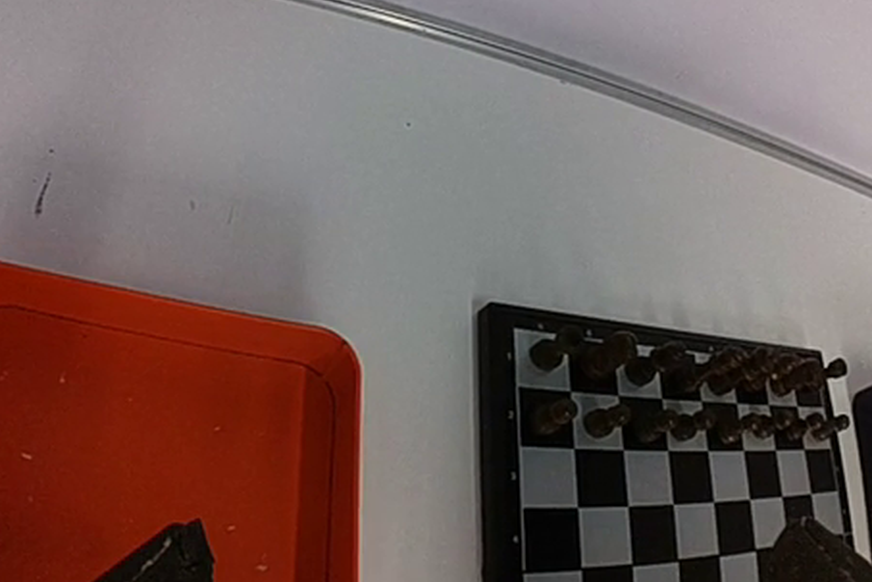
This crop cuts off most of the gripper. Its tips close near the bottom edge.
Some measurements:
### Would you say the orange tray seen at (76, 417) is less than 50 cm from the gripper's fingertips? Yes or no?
Yes

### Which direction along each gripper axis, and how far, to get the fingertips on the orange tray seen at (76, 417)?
Left: 18.4 cm, then down: 9.0 cm, then forward: 12.1 cm

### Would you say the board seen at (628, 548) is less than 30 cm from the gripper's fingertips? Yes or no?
Yes

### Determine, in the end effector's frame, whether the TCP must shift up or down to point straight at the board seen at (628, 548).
Down

